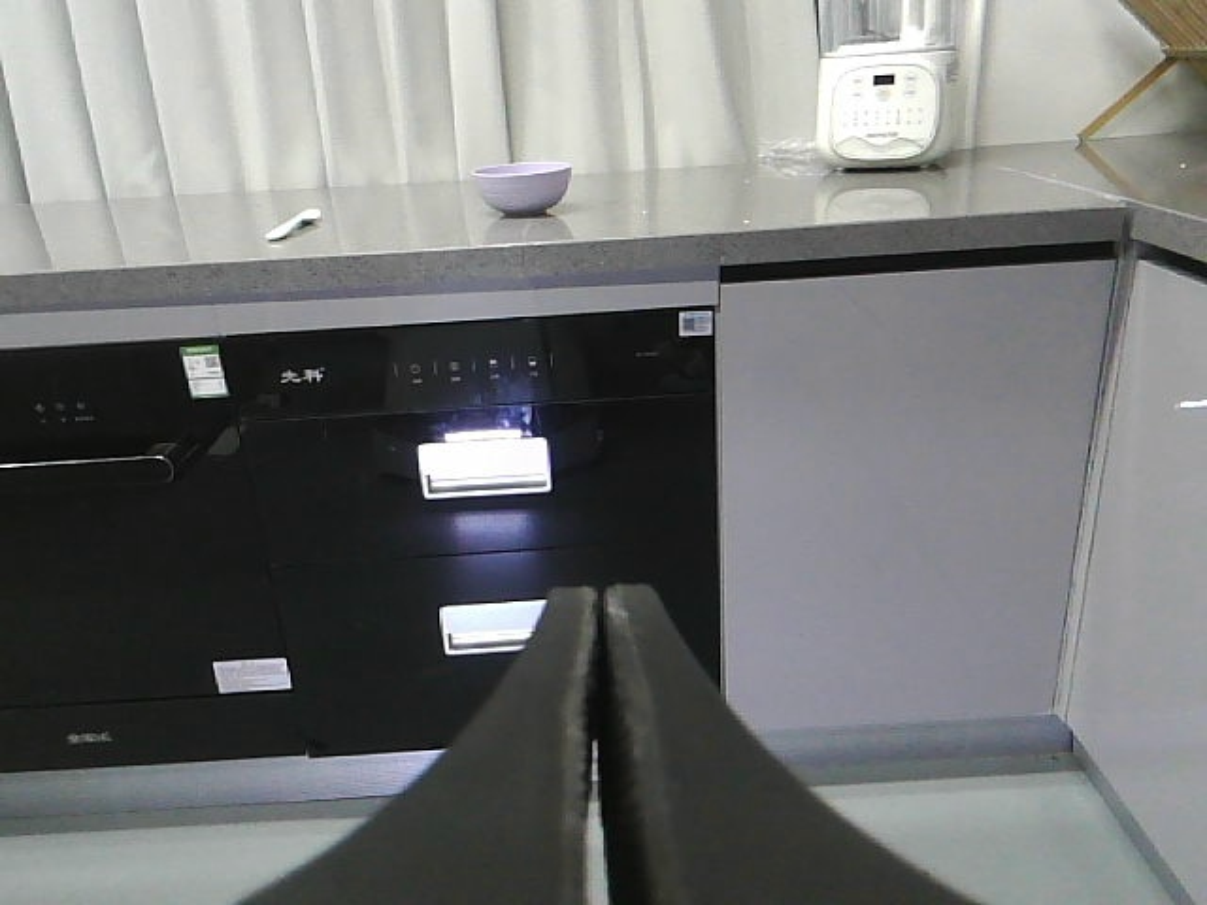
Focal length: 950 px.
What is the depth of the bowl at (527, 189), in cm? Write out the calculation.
Real size ≈ 10.8 cm
Edge pixels: (479, 189), (564, 189)
Apparent size = 564 − 479 = 85 px
Distance from the camera = focal length × real size / apparent size = 950 × 10.8 / 85 = 120.7 cm
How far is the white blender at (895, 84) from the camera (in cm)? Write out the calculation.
Real size ≈ 18.6 cm
Edge pixels: (819, 84), (953, 84)
Apparent size = 953 − 819 = 134 px
Distance from the camera = focal length × real size / apparent size = 950 × 18.6 / 134 = 131.9 cm
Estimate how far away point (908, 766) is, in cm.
139.3
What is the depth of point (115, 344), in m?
1.12
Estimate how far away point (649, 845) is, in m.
0.07
